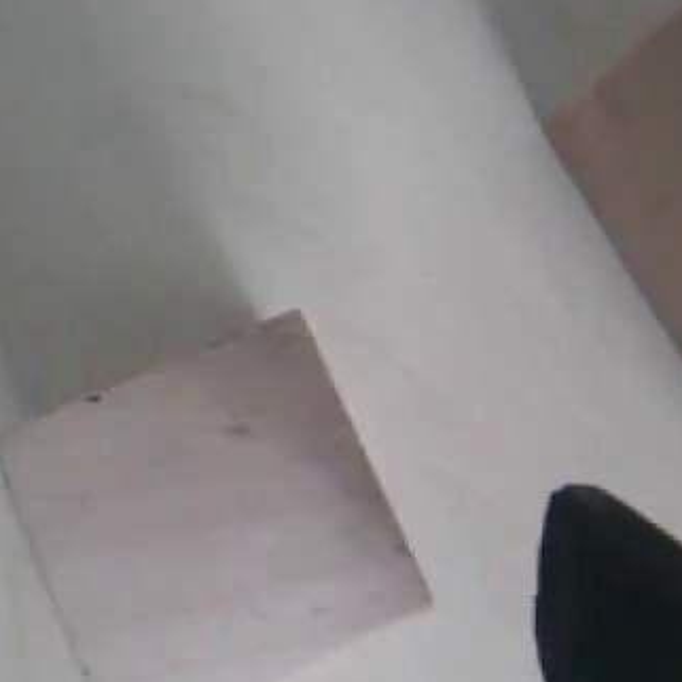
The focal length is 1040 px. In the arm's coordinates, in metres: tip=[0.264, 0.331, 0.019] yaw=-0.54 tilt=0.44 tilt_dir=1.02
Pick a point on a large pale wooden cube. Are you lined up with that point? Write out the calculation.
Large pale wooden cube: pixel (217, 541)
Spot straight below the gripper: (243, 567)
Error right in the picture ≈ -0.003 m
Error up in the picture ≈ 0.003 m
Picture right, in the arm's axes = (cos(yaw), sin(yaw)) = (cos(-0.54), sin(-0.54)) = (0.858, -0.514)
Picture up, in the arm's axes = (-sin(yaw), cos(yaw)) = (0.514, 0.858)
Move = error right × picture right + error up × picture up = -0.003 × (0.858, -0.514) + 0.003 × (0.514, 0.858) = (-0.001, 0.004) m
Goal = tip + move = (0.264, 0.331) + (-0.001, 0.004) = (0.263, 0.335) m
Length of the move = √((-0.001)² + 0.004²) = 0.004 m
Lined up (within 0.02 m)? 0.004 < 0.02, so yes
